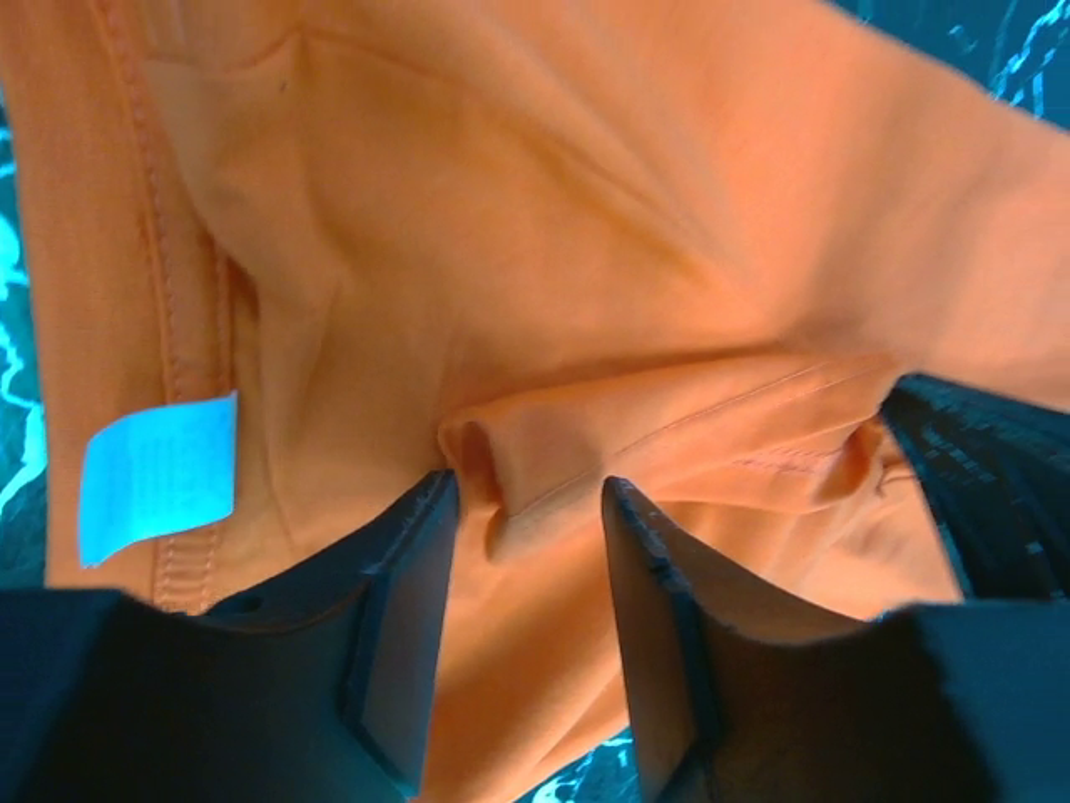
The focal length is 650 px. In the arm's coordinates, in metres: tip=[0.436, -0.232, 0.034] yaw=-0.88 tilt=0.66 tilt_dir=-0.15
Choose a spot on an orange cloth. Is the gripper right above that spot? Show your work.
Orange cloth: pixel (540, 250)
Where the gripper would land: (527, 490)
Offset right in the picture ≈ 0.009 m
Offset up in the picture ≈ 0.051 m
Picture right, in the arm's axes = (cos(yaw), sin(yaw)) = (cos(-0.88), sin(-0.88)) = (0.637, -0.771)
Picture up, in the arm's axes = (-sin(yaw), cos(yaw)) = (0.771, 0.637)
Move = offset right × picture right + offset up × picture up = 0.009 × (0.637, -0.771) + 0.051 × (0.771, 0.637) = (0.045, 0.026) m
Goal = tip + move = (0.436, -0.232) + (0.045, 0.026) = (0.481, -0.206) m
Length of the move = √(0.045² + 0.026²) = 0.052 m
Lined up (within 0.02 m)? 0.052 ≥ 0.02, so no
